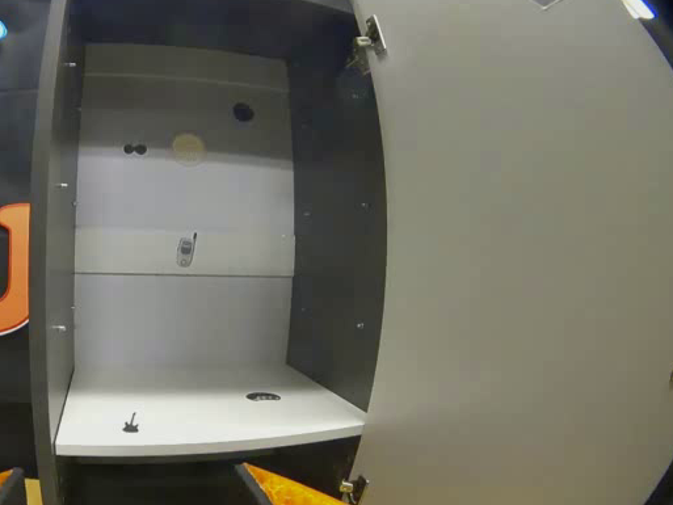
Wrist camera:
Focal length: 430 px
more distant of point (430, 260) / point (264, 366): Point (264, 366)
lens-to-point (176, 138) distance: 0.59 m
point (1, 280) depth estimate: 0.57 m
